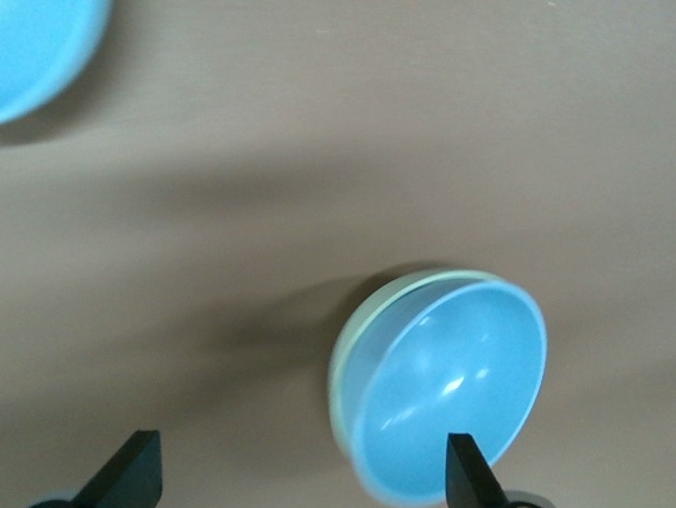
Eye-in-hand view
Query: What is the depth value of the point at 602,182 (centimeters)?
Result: 35.1 cm
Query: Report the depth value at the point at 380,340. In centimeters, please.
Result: 26.8 cm
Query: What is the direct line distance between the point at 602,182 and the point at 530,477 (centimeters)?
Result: 24.7 cm
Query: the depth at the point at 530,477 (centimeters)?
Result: 40.2 cm
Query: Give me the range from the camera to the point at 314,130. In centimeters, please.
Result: 27.7 cm
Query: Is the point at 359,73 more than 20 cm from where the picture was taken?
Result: yes
